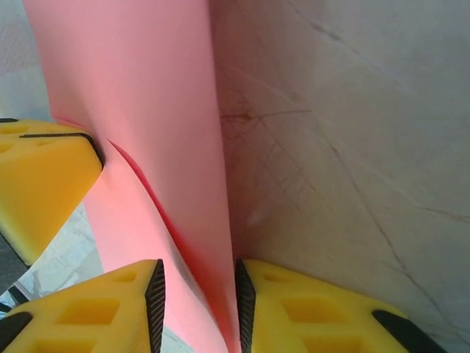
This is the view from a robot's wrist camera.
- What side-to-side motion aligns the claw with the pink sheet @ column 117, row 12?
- Left: 0.8 inches.
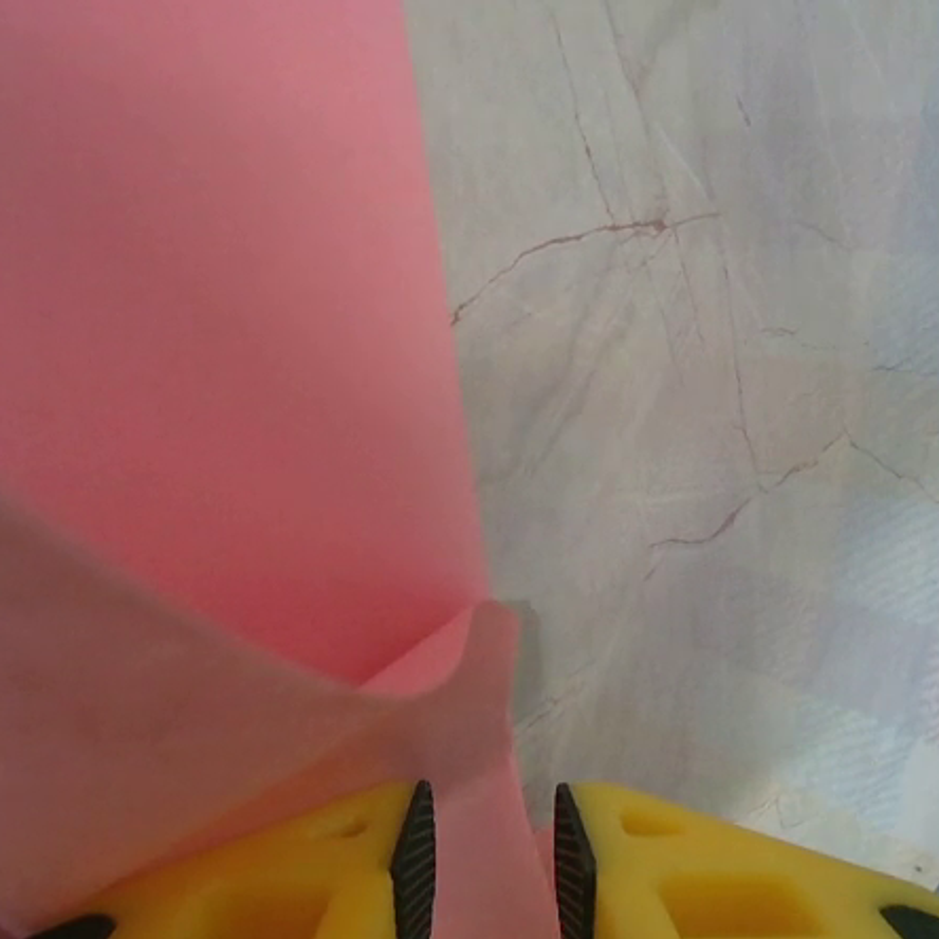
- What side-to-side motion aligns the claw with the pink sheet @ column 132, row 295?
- Left: 1.0 inches.
